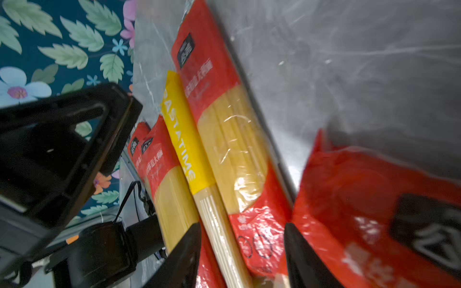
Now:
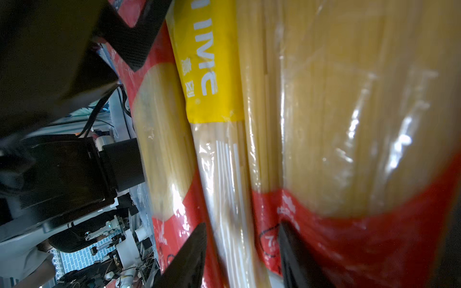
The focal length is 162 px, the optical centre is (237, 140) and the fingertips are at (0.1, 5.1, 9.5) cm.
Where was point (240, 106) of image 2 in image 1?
[210, 177]
